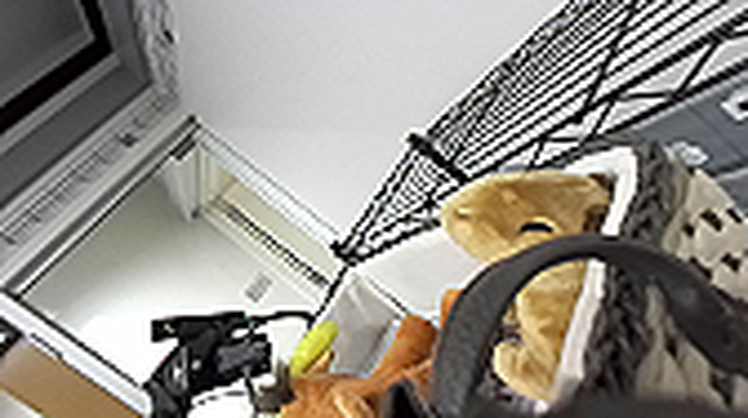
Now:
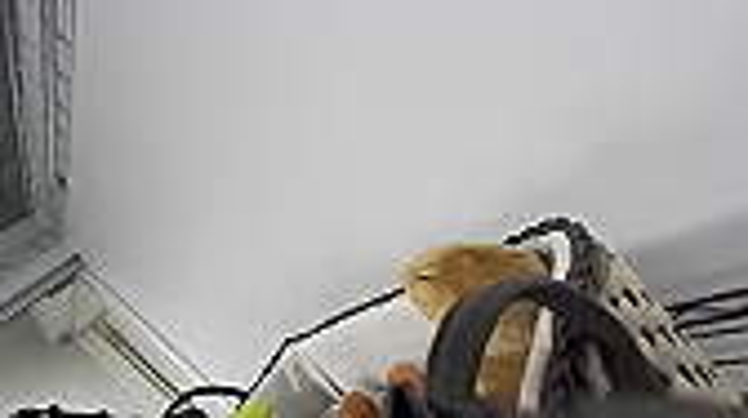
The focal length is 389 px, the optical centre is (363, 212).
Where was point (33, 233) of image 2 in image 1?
[157, 104]
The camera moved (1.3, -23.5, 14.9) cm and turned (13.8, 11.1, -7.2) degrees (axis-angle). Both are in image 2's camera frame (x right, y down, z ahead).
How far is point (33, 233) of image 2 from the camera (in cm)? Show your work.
Match in image 1: (157, 104)
Lens distortion: small
Without the rotation = (157, 104) rotated by (-13.8, -11.1, 7.2) degrees = (73, 161)
Disparity in y = 161 - 233 = -72 px
Pixels from centre = 161 - 212 = -51 px
Depth = (focal length * move down - pixels from centre * move ahead) / disparity = (389 * (-23.5) - (-51) * 14.9) / (-72) = (-9141.5 - (-759.9)) / (-72) = -8381.6 / (-72) = 116.4 cm
